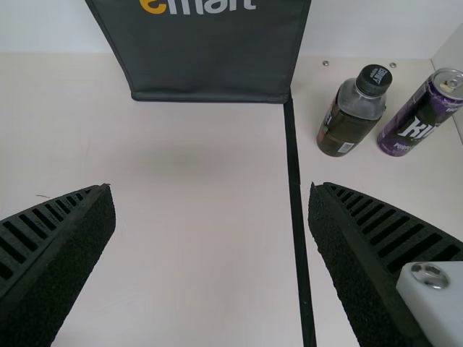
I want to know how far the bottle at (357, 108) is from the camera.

approximately 0.382 metres

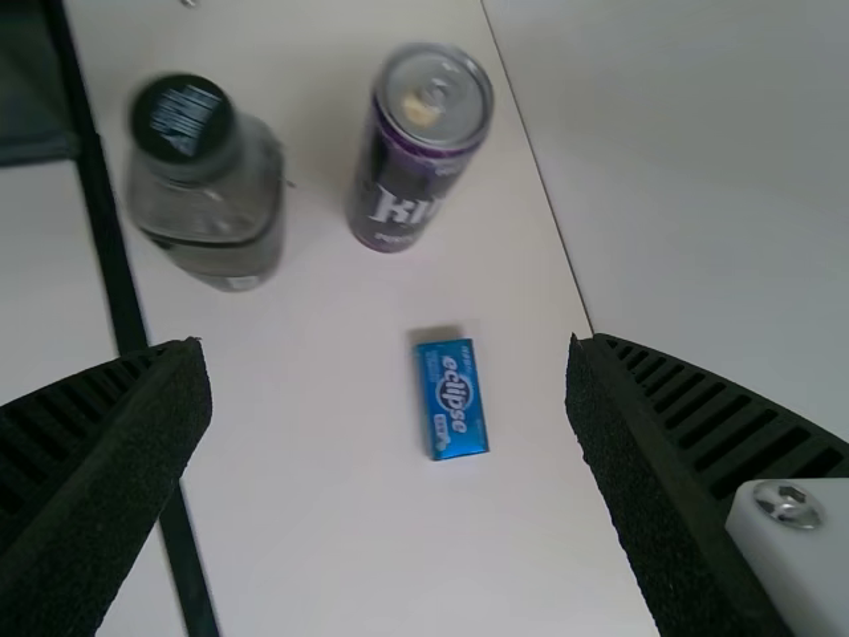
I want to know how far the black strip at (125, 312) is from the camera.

approximately 0.329 metres

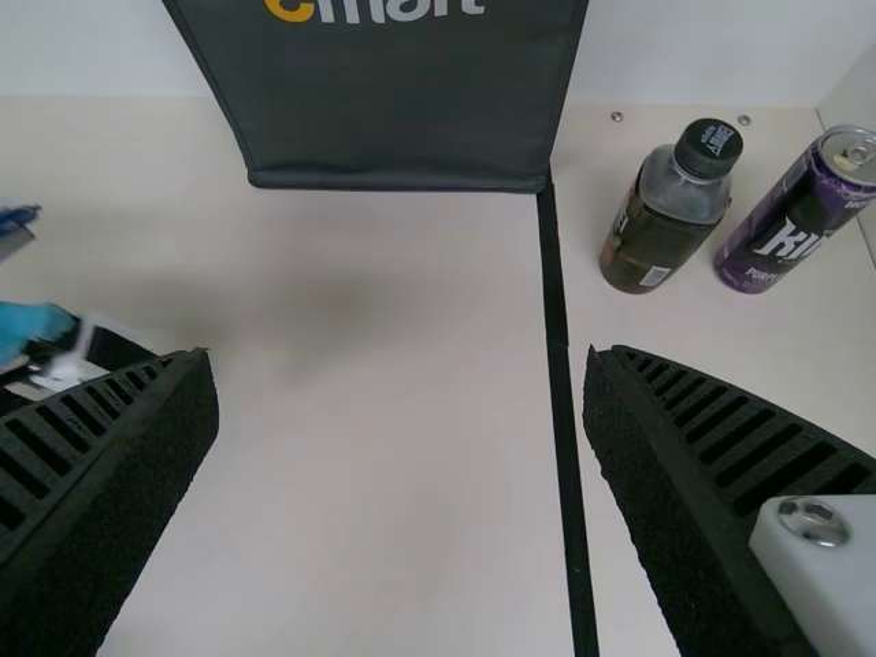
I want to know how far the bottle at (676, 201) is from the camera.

approximately 0.382 metres

